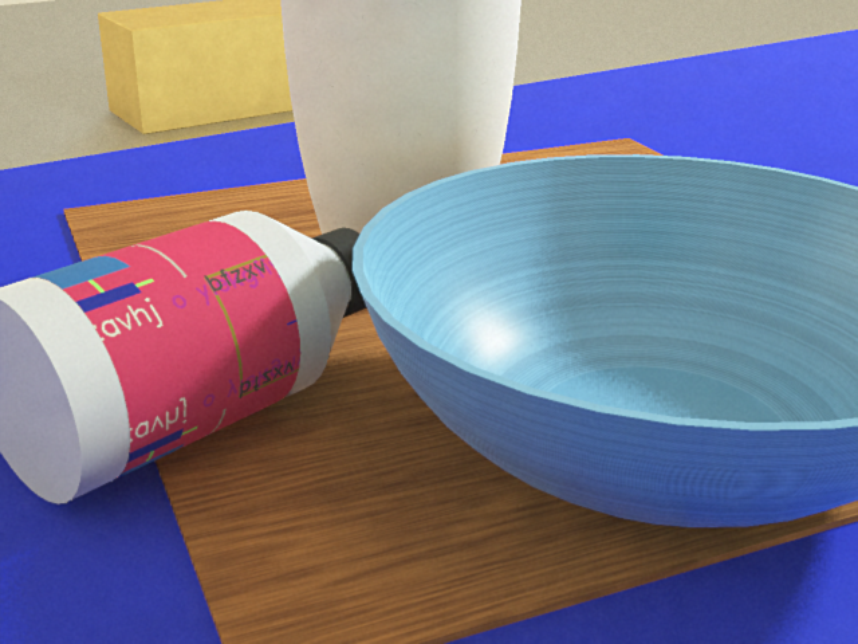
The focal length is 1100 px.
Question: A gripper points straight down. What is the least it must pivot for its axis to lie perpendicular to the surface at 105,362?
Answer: 59 deg.

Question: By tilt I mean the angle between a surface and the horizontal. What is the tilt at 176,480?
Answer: 0 deg.

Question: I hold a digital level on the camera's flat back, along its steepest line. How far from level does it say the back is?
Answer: 64 deg.

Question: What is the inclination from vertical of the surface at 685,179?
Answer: 18 deg.

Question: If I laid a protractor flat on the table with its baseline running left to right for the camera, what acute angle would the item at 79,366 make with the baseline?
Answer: 47 deg.

